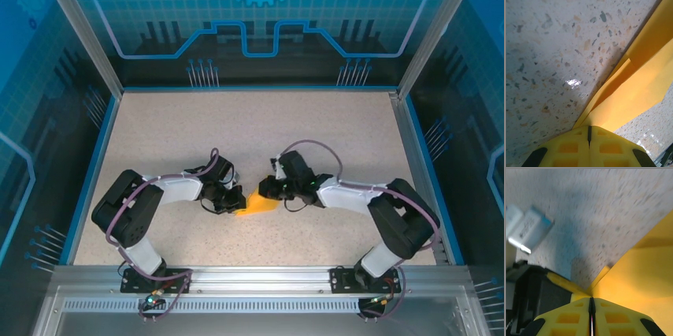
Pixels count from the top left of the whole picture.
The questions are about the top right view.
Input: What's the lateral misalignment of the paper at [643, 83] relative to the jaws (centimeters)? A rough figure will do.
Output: 4 cm right
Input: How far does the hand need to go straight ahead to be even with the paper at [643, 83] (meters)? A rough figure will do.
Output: approx. 0.03 m
